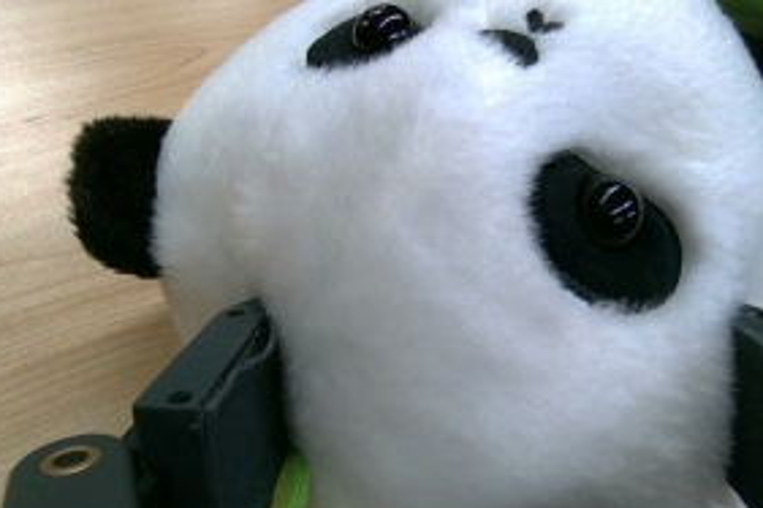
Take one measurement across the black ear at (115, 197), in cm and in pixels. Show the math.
Real size ≈ 2.9 cm
Edges: (110, 268), (121, 119)
Apparent size = √((121 − 110)² + (268 − 119)²) = 149 px
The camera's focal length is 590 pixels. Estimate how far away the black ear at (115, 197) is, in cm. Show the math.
Distance = focal length × real size / apparent size = 590 × 2.9 / 149 = 11.5 cm
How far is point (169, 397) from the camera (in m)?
0.07
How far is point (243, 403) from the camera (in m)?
0.08
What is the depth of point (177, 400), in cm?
6.9
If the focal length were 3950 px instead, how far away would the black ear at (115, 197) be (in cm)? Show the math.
Distance = focal length × real size / apparent size = 3950 × 2.9 / 149 = 76.9 cm
